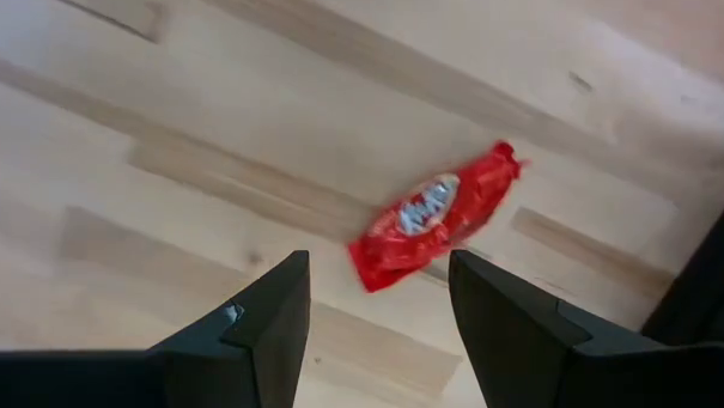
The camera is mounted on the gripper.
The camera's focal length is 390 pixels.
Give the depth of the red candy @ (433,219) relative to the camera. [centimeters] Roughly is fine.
That's 17 cm.
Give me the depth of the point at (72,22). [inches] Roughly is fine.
Depth: 7 in.
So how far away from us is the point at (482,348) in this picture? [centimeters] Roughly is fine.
9 cm from the camera.
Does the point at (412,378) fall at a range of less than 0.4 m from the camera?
yep
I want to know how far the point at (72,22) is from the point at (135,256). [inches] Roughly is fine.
Just about 4 in.
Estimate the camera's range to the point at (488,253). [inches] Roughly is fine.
8 in, roughly.
